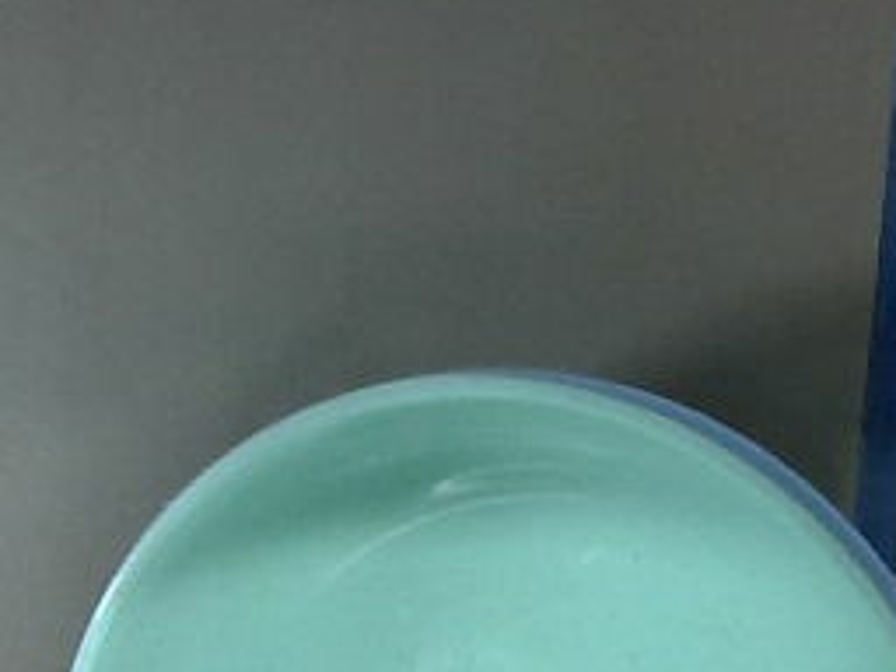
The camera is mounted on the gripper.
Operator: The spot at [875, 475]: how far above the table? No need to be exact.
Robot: approx. 0 in
